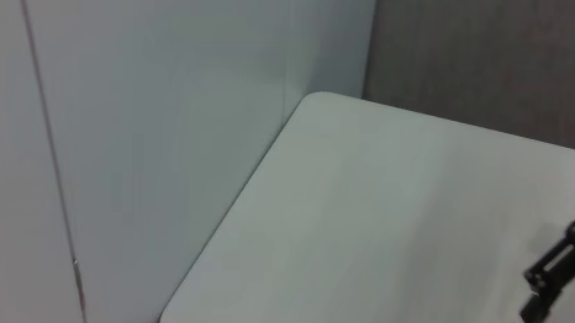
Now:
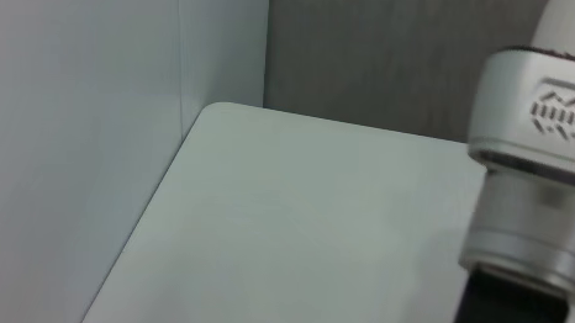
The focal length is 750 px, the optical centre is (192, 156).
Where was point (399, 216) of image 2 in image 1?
[496, 213]
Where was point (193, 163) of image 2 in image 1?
[291, 148]
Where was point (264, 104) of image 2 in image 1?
[364, 98]
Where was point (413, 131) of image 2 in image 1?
[518, 134]
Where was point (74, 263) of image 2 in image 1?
[177, 229]
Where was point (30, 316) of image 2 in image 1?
[135, 272]
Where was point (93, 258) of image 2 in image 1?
[193, 227]
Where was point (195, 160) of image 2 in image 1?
[294, 146]
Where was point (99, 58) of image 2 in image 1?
[214, 39]
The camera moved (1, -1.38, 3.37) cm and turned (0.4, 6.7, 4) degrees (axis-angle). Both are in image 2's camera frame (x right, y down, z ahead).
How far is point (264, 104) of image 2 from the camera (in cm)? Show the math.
Match in image 1: (364, 98)
Lens distortion: small
Without the rotation = (364, 98) rotated by (-0.4, -6.7, -4) degrees = (270, 96)
Shift in y = 96 - 104 = -8 px, too small to triangulate
Depth ≈ 113.3 cm
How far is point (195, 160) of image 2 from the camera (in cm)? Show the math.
Match in image 1: (294, 146)
Lens distortion: small
Without the rotation = (294, 146) rotated by (-0.4, -6.7, -4) degrees = (205, 147)
Shift in y = 147 - 160 = -13 px
Pixels from centre = 147 - 156 = -9 px
Depth = (focal length · move down - pixels from centre · move ahead) / shift = (750 · (-1.38) - (-9) · 3.37) / (-13) = (-1035 - (-30.33)) / (-13) = -1004.67 / (-13) = 77.3 cm
